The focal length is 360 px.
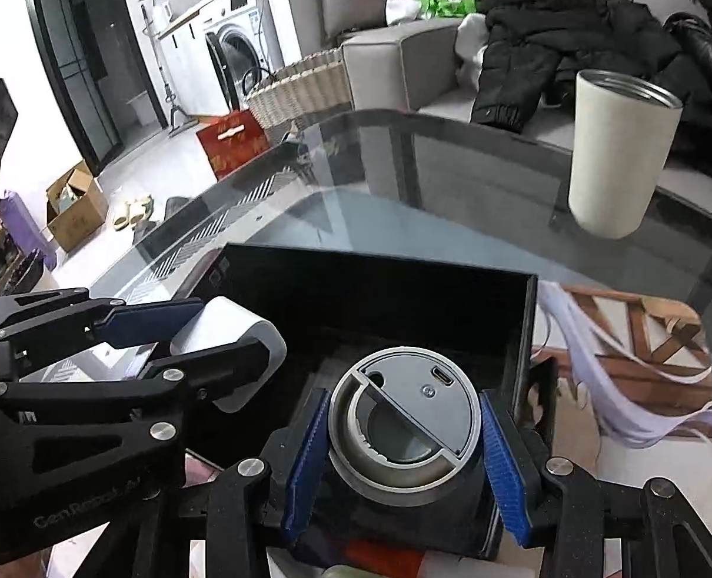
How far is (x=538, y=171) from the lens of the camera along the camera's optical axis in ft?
1.11

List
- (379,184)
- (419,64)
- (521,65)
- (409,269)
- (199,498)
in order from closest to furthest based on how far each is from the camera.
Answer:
(199,498) < (409,269) < (379,184) < (521,65) < (419,64)

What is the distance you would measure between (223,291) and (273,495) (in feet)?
0.53

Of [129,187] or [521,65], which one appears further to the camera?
[129,187]

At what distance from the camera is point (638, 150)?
178 millimetres

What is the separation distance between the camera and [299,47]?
1.15m

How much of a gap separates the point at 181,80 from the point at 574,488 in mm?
3045

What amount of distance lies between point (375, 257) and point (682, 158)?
67.1 cm

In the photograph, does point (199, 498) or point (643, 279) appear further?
point (643, 279)

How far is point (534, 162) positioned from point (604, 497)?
0.38m

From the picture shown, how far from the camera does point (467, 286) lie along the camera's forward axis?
6.37 inches

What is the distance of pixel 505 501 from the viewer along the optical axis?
2.77 inches

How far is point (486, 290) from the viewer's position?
0.521ft

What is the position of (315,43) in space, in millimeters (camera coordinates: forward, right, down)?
(1165, -189, -955)

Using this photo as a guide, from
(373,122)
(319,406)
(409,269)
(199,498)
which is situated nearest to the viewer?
(199,498)

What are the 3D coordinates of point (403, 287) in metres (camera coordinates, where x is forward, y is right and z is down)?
(0.179, 0.024, -0.001)

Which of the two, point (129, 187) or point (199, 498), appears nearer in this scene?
point (199, 498)

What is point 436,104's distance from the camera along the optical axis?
2.426ft

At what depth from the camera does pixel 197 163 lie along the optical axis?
1786 millimetres

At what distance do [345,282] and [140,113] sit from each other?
12.058ft

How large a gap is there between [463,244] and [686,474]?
238mm

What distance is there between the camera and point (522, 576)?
102mm

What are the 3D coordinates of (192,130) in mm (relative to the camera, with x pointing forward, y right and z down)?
(2357, -1274, -1199)
